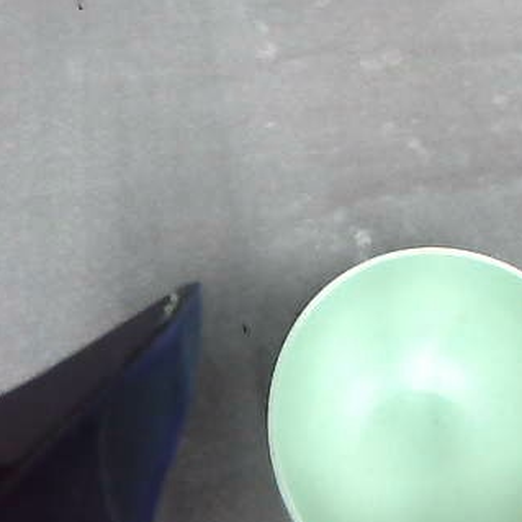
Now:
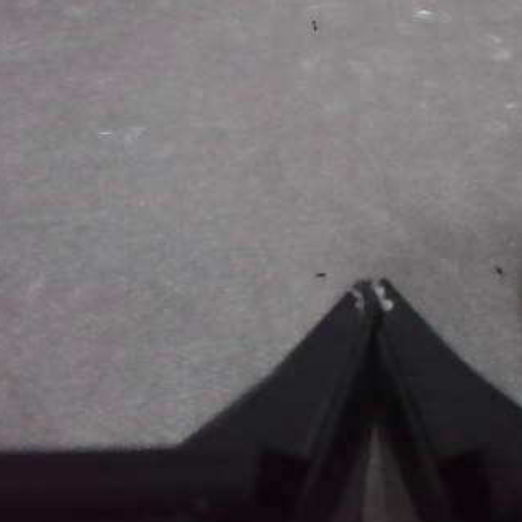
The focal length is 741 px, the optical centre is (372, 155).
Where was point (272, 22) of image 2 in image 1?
out of view
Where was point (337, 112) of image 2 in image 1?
[107, 138]
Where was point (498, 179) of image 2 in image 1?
[251, 222]
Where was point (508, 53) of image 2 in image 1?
[273, 48]
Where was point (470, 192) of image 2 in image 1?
[227, 239]
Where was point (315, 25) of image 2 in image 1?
[79, 2]
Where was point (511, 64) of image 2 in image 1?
[274, 66]
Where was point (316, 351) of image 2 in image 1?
on the gripper
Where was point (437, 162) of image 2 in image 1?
[200, 203]
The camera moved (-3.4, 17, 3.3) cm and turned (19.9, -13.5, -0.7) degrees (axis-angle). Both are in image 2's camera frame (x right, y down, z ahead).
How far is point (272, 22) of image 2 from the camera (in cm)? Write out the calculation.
Match in image 1: out of view, so can't triangulate
Depth by eye: about 52.2 cm
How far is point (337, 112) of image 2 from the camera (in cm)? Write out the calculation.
Match in image 1: (107, 138)
Lens distortion: small
With the camera's turn undone = (107, 138) rotated by (-19.9, 13.5, 0.7) degrees = (283, 397)
Parallax in y = 397 - 112 = 285 px
Pixels from centre = 397 - 155 = 242 px
Depth = (focal length * move down - pixels from centre * move ahead) / parallax = (741 * 17 - 242 * 3.3) / 285 = (12597 - 798.6) / 285 = 11798.4 / 285 = 41.4 cm
